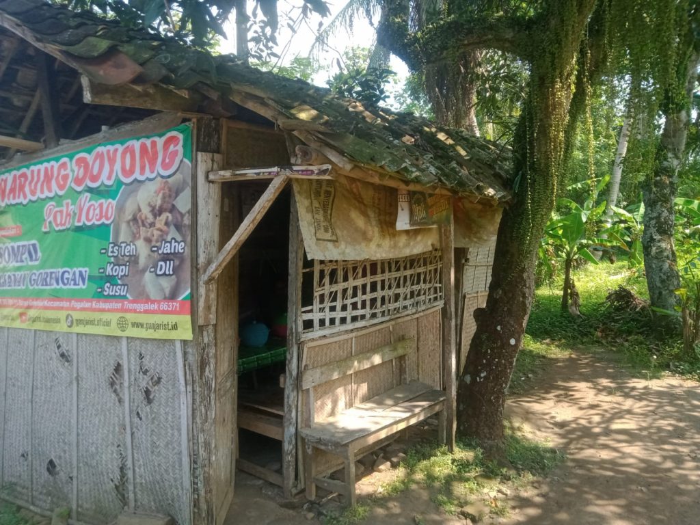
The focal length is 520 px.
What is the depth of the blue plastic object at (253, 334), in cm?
524.6
